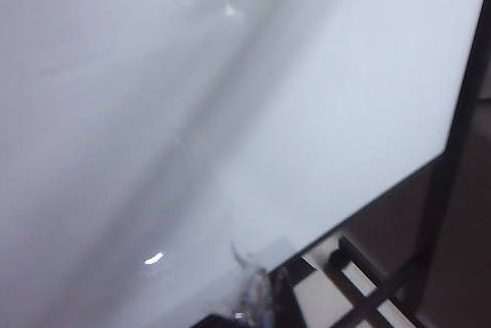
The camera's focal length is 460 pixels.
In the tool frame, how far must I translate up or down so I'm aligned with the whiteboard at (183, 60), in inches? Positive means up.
-2.7
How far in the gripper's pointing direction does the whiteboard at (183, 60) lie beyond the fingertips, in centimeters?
26.7
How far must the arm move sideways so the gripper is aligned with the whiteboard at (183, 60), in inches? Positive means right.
-3.8
